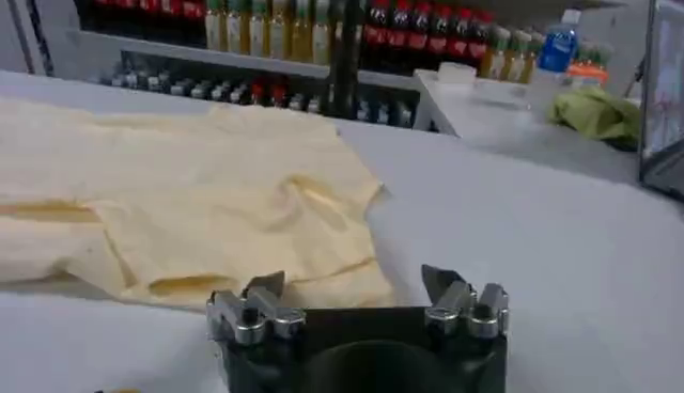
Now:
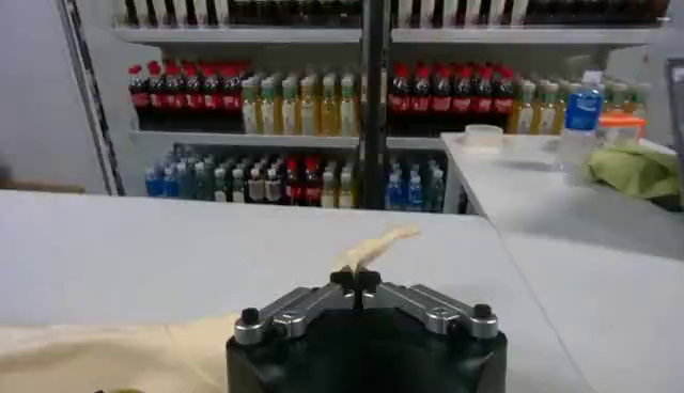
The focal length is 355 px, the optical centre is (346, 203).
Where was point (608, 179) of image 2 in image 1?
[570, 120]
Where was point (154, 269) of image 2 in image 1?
[110, 145]
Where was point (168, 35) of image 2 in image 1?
out of view
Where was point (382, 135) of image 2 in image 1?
[354, 65]
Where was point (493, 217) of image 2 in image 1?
[465, 139]
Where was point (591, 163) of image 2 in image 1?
[558, 103]
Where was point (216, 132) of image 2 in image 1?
[174, 43]
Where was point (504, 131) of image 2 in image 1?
[477, 75]
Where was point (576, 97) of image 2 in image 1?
[553, 37]
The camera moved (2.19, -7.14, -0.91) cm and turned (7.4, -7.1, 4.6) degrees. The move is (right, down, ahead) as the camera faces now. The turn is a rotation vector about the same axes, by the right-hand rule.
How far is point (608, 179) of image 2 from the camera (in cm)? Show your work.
In image 1: (570, 120)
Lens distortion: small
Without the rotation = (570, 120) rotated by (-7.4, 7.1, -4.6) degrees = (624, 141)
Parallax in y = 141 − 179 = -38 px
Pixels from centre = 141 − 203 = -62 px
Depth = (focal length × move down − pixels from centre × move ahead) ÷ parallax = (355 × (-7.14) − (-62) × (-0.91)) ÷ (-38) = (-2534.7 − 56.42) ÷ (-38) = -2591.12 ÷ (-38) = 68.2 cm
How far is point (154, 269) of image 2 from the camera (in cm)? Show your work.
In image 1: (110, 145)
Lens distortion: small
Without the rotation = (110, 145) rotated by (-7.4, 7.1, -4.6) degrees = (169, 210)
Parallax in y = 210 − 269 = -59 px
Pixels from centre = 210 − 203 = 7 px
Depth = (focal length × move down − pixels from centre × move ahead) ÷ parallax = (355 × (-7.14) − 7 × (-0.91)) ÷ (-59) = (-2534.7 − (-6.37)) ÷ (-59) = -2528.33 ÷ (-59) = 42.9 cm
